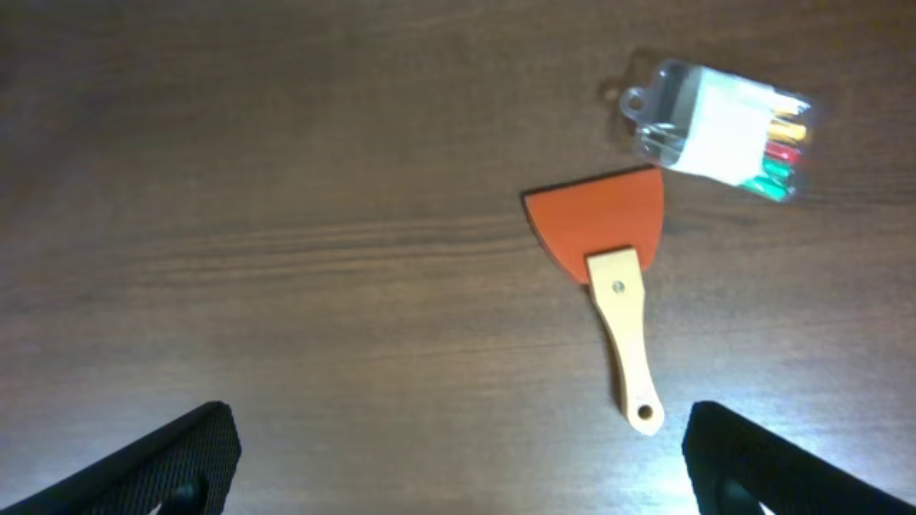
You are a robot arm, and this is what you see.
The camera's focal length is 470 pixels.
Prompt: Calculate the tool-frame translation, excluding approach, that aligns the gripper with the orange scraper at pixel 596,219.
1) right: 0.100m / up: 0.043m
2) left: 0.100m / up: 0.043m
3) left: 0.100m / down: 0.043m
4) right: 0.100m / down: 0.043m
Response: 4

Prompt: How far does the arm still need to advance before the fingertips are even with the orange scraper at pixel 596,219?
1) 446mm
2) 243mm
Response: 2

